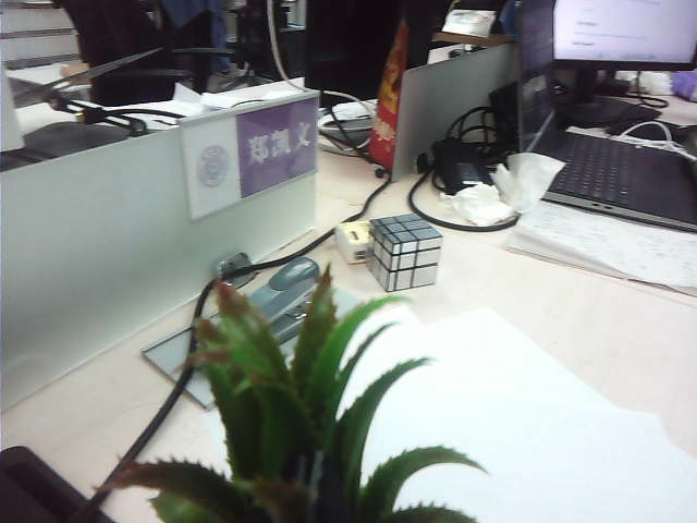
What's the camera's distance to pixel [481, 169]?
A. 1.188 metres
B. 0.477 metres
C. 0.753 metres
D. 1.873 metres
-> C. 0.753 metres
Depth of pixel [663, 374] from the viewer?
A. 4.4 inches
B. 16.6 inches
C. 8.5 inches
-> B. 16.6 inches
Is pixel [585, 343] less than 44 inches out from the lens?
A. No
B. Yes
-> B. Yes
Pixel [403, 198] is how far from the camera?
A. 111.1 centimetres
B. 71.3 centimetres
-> B. 71.3 centimetres
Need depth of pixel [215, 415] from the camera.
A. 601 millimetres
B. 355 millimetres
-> B. 355 millimetres
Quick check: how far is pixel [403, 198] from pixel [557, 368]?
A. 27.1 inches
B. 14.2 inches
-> B. 14.2 inches
